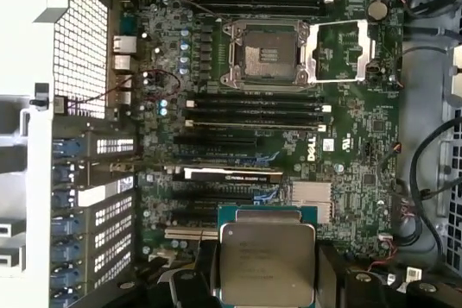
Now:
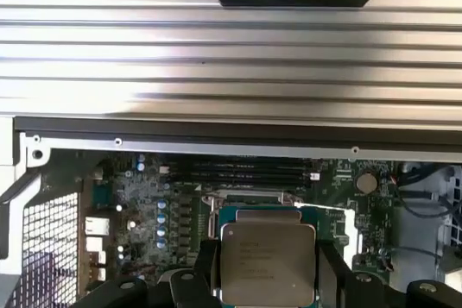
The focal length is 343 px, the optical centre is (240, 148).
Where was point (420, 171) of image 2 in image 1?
[427, 5]
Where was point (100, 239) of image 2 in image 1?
[128, 57]
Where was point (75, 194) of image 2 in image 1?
[104, 8]
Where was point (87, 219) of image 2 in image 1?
[115, 37]
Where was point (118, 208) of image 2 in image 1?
[143, 35]
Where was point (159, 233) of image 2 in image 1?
[182, 59]
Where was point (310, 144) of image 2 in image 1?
out of view
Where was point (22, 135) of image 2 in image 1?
out of view
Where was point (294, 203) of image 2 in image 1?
[310, 26]
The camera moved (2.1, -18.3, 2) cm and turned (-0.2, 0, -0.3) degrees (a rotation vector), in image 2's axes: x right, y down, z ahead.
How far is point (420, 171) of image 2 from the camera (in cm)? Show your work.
Match in image 1: (427, 5)
Lens distortion: small
With the camera's turn undone = (427, 5) rotated by (0.2, 0, 0.3) degrees = (428, 5)
Shift in y = 5 − 171 = -166 px
Pixels from centre = 5 − 148 = -143 px
Depth = (focal length × move down − pixels from centre × move ahead) ÷ shift = (343 × (-18.3) − (-143) × 2) ÷ (-166) = (-6276.9 − (-286)) ÷ (-166) = -5990.9 ÷ (-166) = 36.1 cm
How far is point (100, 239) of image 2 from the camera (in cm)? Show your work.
Match in image 1: (128, 57)
Lens distortion: small
With the camera's turn undone = (128, 57) rotated by (0.2, 0, 0.3) degrees = (128, 55)
Shift in y = 55 − 239 = -184 px
Pixels from centre = 55 − 148 = -93 px
Depth = (focal length × move down − pixels from centre × move ahead) ÷ shift = (343 × (-18.3) − (-93) × 2) ÷ (-184) = (-6276.9 − (-186)) ÷ (-184) = -6090.9 ÷ (-184) = 33.1 cm
